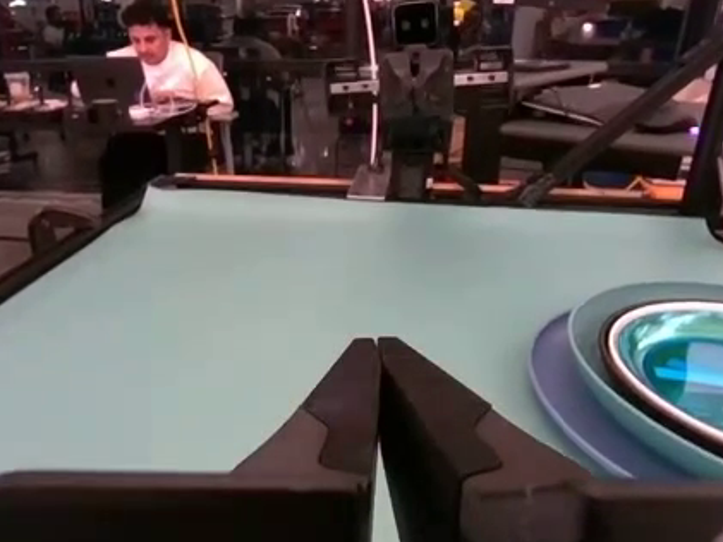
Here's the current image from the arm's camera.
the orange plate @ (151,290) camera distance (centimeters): orange plate not found
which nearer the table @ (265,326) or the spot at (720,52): table @ (265,326)
